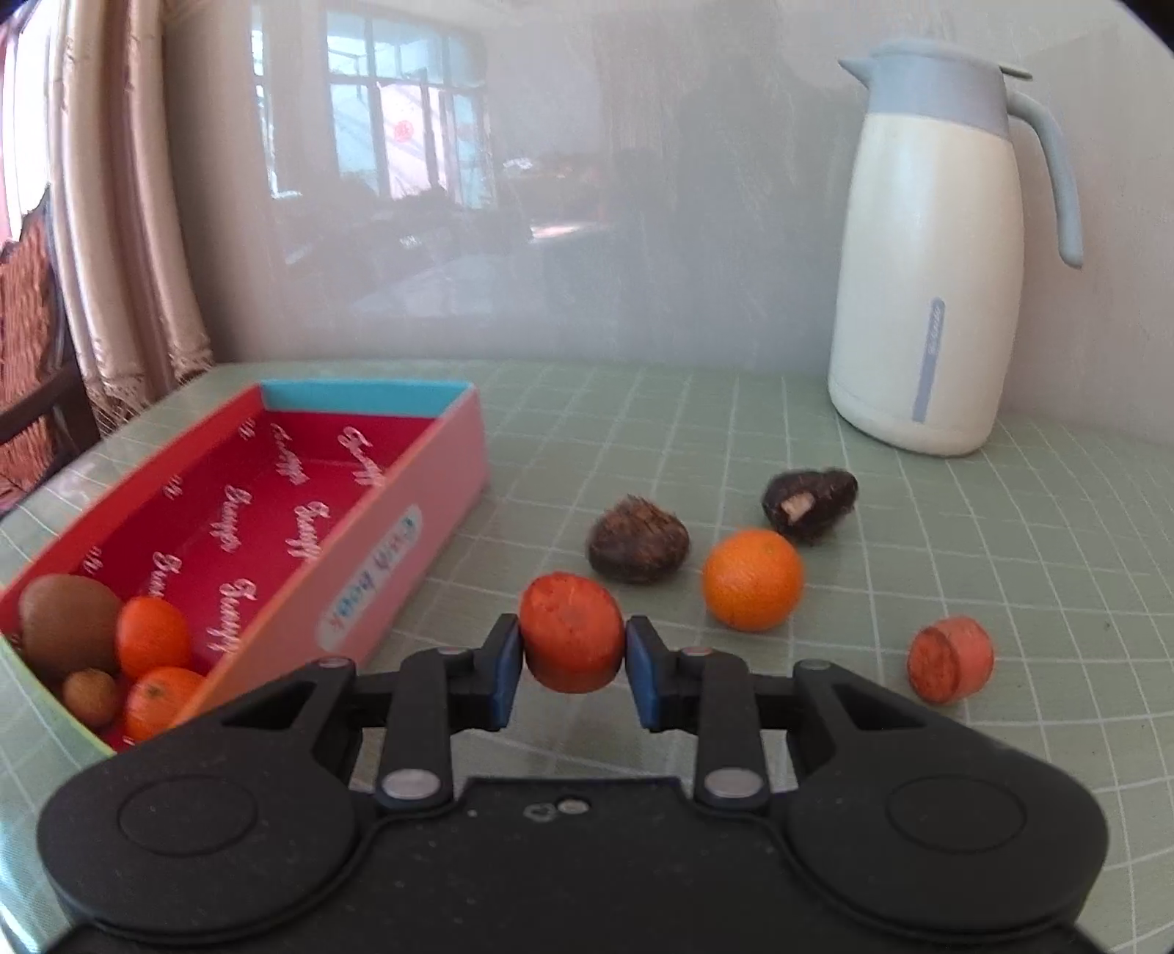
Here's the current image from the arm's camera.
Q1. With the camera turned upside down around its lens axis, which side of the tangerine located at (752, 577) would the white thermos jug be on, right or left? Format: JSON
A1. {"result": "left"}

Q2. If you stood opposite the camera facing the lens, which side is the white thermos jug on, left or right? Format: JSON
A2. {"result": "left"}

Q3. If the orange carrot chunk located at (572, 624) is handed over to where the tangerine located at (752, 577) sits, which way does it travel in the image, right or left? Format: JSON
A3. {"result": "right"}

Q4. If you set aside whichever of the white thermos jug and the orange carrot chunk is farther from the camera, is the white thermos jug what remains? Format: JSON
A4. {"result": "no"}

